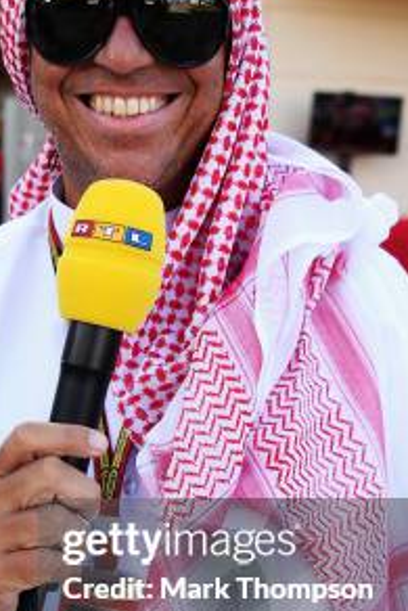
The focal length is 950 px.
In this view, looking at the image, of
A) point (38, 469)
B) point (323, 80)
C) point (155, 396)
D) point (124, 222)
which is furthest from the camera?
point (323, 80)

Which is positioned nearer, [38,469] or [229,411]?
[38,469]

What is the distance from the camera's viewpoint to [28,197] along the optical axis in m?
1.51

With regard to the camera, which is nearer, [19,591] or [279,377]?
[19,591]

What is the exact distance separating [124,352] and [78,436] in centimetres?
38

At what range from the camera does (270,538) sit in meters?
1.11

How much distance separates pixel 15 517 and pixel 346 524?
41 centimetres

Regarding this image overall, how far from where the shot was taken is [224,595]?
3.55 ft

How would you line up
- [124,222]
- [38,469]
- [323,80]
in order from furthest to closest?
[323,80], [124,222], [38,469]

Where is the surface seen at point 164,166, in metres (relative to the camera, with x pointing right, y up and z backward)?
(-0.05, 0.18, -1.22)

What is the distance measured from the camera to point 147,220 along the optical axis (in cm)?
98

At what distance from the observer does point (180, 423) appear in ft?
3.45

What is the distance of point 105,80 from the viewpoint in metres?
1.18

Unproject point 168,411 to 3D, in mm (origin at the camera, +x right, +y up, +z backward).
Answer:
(-41, -122, -1083)

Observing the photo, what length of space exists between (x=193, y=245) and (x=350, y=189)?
8.3 inches

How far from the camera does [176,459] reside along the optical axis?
3.42 ft

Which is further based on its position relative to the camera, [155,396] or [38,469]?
[155,396]

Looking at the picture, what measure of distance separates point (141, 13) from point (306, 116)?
772cm

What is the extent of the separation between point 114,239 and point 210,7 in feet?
1.23

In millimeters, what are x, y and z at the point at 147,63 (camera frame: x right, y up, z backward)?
(-70, 293, -1166)

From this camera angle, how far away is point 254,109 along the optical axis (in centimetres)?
127

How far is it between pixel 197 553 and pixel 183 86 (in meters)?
0.57

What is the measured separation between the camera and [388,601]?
3.68 ft
